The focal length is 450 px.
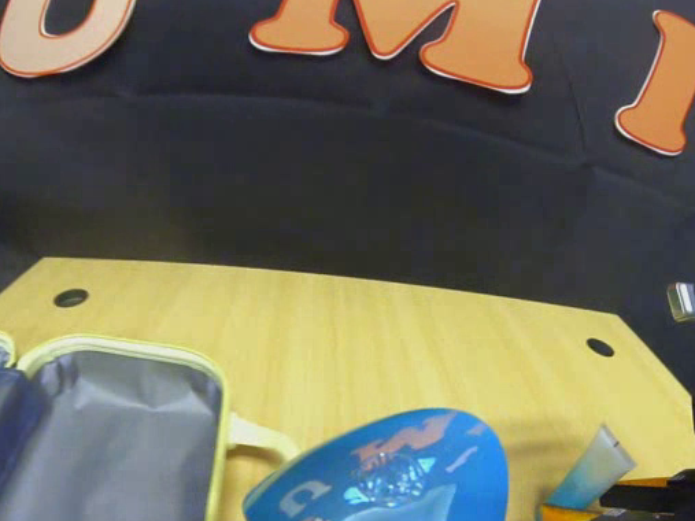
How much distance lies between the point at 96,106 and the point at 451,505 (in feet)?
2.18

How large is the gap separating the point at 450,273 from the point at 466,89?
336mm

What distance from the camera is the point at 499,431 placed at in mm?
435

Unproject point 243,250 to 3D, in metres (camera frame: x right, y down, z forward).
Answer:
(-0.164, -0.023, 0.684)

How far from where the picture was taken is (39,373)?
336 millimetres

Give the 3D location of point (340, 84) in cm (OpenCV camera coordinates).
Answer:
(-1.1, -27.3, 55.1)

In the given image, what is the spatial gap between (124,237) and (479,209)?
557 millimetres

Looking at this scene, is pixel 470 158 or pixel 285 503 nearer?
pixel 285 503

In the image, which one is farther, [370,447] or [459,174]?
[459,174]

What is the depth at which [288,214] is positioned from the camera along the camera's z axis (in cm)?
65.6

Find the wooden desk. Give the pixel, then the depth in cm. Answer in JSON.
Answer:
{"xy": [340, 322], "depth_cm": 60.0}

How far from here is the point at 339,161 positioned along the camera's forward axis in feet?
2.01

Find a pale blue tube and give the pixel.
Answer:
(594, 476)

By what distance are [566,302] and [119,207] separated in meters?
0.79

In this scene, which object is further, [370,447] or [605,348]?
[605,348]

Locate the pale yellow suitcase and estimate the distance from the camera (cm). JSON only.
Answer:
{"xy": [25, 473], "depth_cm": 25.1}

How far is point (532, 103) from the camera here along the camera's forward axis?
1.815ft

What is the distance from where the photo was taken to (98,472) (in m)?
0.28

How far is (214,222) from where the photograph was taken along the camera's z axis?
654mm

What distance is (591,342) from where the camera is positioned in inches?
26.72
